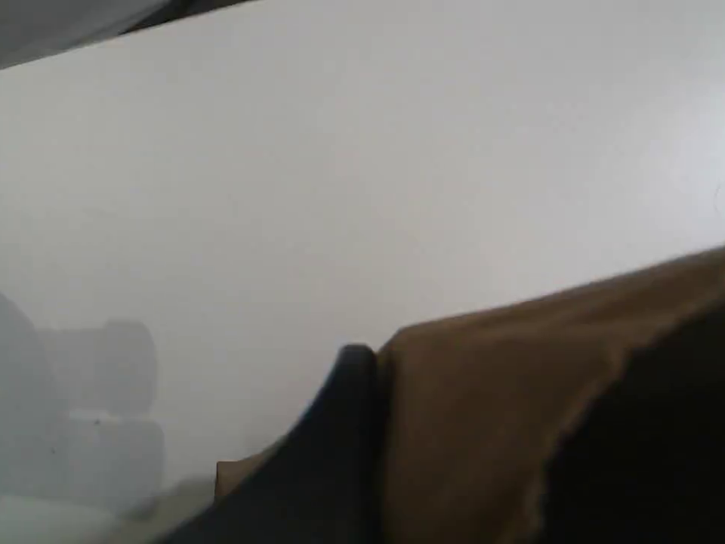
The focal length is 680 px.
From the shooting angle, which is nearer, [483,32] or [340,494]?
[340,494]

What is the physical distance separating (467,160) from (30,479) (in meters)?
0.24

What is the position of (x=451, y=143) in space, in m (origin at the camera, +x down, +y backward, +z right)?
(-0.065, -0.339, 0.045)

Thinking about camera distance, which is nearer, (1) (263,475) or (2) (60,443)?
(1) (263,475)

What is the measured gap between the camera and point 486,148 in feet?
1.12

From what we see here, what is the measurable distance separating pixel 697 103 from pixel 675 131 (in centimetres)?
2.3

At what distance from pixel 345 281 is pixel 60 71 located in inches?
6.61

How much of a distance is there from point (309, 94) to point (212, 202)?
0.07m

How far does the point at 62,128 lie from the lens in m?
0.32

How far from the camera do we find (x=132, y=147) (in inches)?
12.60

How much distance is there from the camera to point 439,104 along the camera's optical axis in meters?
0.34

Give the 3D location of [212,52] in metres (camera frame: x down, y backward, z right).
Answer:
(-0.109, -0.334, -0.074)

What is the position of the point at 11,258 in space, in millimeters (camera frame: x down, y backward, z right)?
(-6, -304, -154)

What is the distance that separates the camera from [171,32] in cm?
33.3

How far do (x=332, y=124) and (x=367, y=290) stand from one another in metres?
0.09

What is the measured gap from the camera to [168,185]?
1.045ft

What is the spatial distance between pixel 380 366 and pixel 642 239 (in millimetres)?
272

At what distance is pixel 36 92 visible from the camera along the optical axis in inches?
12.58

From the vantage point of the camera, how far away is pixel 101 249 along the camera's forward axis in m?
0.31

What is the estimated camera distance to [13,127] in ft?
1.03

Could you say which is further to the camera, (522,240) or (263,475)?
(522,240)
